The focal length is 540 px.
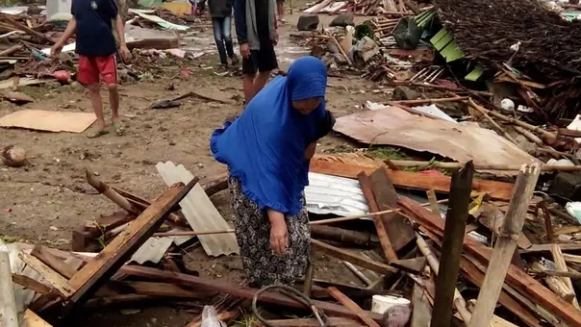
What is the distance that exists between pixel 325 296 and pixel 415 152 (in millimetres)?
2925

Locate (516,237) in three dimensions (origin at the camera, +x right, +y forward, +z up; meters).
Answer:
(0.81, 1.96, -0.27)

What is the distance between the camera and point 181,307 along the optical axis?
365cm

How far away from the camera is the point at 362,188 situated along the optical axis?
486 centimetres

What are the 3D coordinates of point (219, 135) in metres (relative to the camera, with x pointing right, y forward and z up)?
(-0.47, 3.62, 0.19)

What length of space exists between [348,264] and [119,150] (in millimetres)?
3379

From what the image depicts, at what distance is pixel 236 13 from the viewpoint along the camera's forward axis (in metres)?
7.09

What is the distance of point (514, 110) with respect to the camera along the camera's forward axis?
8.36m

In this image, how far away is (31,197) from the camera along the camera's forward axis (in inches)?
200

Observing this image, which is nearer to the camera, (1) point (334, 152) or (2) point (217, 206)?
(2) point (217, 206)

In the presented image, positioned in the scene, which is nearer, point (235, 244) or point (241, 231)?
point (241, 231)

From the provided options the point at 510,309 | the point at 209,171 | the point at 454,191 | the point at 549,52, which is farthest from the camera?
the point at 549,52

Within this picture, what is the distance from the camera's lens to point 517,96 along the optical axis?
28.5ft

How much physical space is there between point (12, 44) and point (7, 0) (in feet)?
33.1

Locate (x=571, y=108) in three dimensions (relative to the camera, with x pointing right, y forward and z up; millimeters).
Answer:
(4242, 8110, 835)

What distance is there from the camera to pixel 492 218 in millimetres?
4306

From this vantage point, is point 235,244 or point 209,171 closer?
point 235,244

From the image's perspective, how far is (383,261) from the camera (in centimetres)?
427

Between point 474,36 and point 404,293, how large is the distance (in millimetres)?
7092

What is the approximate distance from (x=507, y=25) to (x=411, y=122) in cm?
468

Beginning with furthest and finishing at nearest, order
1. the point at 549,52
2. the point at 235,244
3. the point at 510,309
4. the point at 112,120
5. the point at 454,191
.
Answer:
the point at 549,52 → the point at 112,120 → the point at 235,244 → the point at 510,309 → the point at 454,191

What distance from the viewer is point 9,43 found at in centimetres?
1133

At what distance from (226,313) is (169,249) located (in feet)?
3.21
